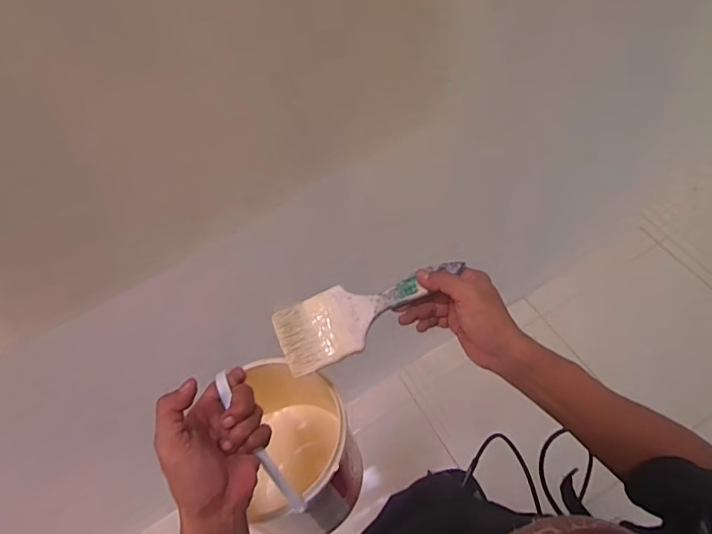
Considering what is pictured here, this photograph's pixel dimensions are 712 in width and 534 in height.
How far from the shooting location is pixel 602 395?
0.476 metres

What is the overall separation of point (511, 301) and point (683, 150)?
2.784 ft

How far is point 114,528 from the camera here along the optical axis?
1881 mm

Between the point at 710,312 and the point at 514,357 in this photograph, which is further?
the point at 710,312

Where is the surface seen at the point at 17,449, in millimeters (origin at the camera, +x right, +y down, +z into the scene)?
(-1061, 573, 1592)

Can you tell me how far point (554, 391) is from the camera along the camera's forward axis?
48.1 centimetres

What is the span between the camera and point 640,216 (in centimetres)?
168.9

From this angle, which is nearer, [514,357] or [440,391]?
[514,357]

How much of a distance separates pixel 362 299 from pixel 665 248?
1.523 meters

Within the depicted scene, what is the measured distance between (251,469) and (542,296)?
1.288 meters

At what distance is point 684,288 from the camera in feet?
5.370

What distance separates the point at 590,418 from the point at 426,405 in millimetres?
1081

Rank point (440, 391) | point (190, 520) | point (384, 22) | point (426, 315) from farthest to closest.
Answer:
1. point (440, 391)
2. point (384, 22)
3. point (426, 315)
4. point (190, 520)

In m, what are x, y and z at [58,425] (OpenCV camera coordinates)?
(-1.005, 0.537, 1.717)

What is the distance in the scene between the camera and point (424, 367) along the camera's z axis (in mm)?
1522

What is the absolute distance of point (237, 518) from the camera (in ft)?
1.377

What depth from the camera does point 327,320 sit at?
20.86 inches

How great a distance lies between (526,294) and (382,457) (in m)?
0.657

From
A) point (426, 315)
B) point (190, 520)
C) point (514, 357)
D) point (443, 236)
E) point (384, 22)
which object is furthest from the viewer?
point (443, 236)

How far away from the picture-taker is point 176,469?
0.395 metres

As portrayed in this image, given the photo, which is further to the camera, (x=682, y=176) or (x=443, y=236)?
(x=682, y=176)

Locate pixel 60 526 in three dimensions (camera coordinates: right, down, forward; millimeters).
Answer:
(-1012, 892, 1739)

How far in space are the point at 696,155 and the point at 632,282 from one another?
0.479 metres
